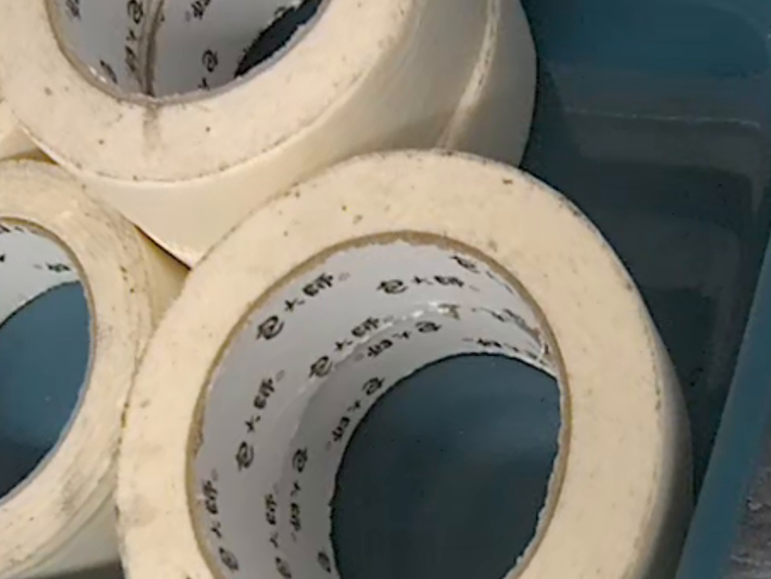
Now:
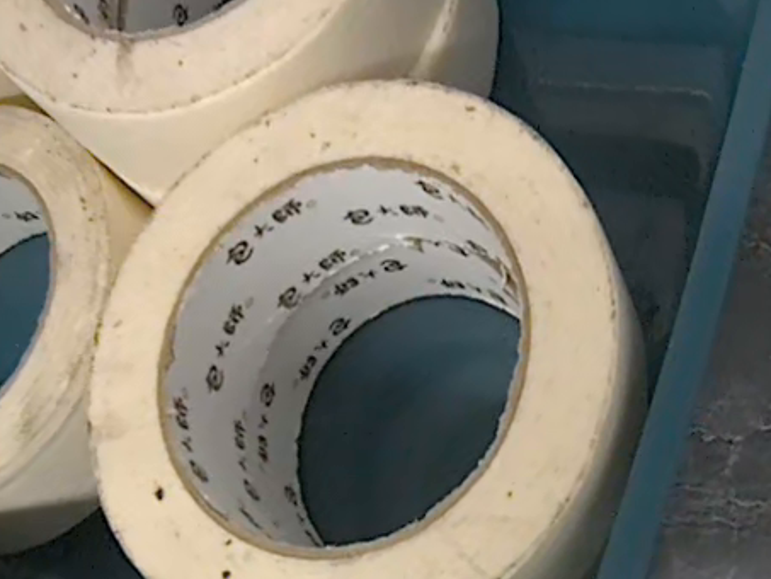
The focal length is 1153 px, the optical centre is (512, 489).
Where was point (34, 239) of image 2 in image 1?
[66, 289]
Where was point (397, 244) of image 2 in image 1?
[432, 310]
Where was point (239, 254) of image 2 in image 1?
[268, 329]
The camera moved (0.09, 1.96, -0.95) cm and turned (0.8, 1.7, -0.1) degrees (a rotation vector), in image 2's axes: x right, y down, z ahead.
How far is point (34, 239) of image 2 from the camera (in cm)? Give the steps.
Same point in image 1: (66, 289)
Lens distortion: small, but non-square pixels can throw off triangulation
Estimated depth ≈ 35.9 cm
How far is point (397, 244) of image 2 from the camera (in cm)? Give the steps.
Same point in image 1: (432, 310)
Lens distortion: small, but non-square pixels can throw off triangulation
Estimated depth ≈ 27.7 cm
